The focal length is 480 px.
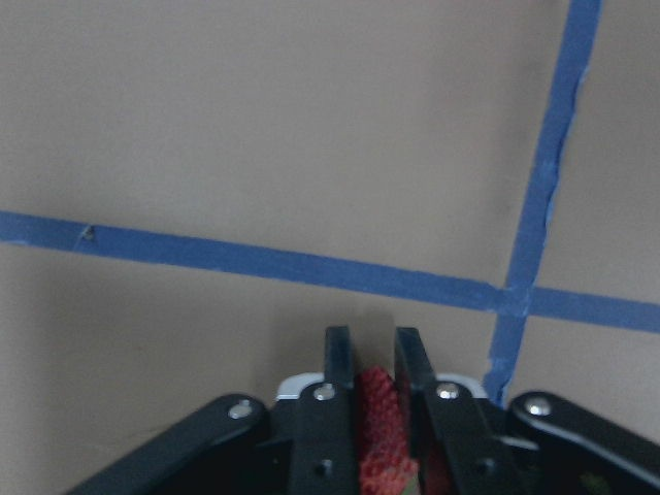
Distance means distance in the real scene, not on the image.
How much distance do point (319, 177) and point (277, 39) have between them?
0.141 feet

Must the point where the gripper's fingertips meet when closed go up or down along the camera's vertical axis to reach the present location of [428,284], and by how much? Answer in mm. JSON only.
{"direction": "up", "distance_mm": 26}

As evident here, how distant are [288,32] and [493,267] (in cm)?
9.8

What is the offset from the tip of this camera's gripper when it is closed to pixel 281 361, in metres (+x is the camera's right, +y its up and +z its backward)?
(-0.031, 0.000, -0.003)

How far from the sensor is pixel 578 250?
0.158m

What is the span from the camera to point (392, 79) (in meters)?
0.147

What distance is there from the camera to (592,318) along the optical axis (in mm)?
162

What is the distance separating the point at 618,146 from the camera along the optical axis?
0.502 ft

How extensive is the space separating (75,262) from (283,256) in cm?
6.7

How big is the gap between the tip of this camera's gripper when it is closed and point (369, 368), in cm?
0.2

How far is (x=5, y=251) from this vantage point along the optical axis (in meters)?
0.154

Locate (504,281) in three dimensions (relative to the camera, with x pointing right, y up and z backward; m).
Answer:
(0.055, -0.012, -0.159)

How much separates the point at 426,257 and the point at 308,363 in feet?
0.173

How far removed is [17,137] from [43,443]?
0.103 m

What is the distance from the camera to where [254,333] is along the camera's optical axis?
0.525 ft

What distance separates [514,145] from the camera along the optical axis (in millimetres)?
152

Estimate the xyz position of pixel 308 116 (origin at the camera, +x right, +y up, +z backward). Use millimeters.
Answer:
(-9, 40, -149)

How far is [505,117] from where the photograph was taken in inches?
5.91

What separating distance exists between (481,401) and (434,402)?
1.1 cm

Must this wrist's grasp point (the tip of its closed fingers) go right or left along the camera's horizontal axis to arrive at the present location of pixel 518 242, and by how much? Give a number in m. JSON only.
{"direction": "right", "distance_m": 0.047}

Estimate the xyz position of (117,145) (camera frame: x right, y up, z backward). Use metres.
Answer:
(-0.068, 0.031, -0.149)

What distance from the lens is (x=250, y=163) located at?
0.151 meters
